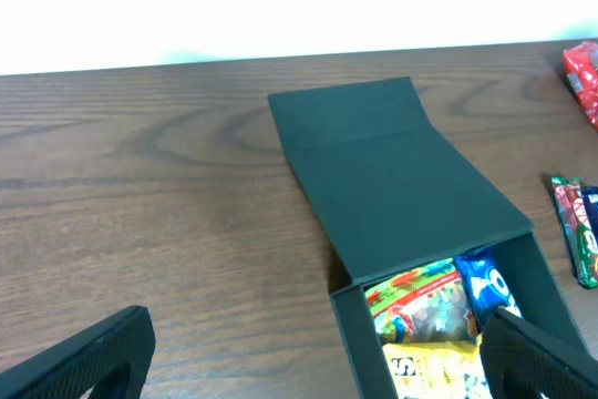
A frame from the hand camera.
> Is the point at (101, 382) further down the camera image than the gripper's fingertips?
Yes.
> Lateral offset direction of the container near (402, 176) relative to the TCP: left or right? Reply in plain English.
It's right for the container.
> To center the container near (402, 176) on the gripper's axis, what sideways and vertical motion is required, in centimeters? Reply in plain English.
Move the gripper 9.5 cm to the right and 7.7 cm down.
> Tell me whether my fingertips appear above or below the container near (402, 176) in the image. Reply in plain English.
In the image, the fingertips are below the container near (402, 176).
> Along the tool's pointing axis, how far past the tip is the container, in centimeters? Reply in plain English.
29.1 cm.
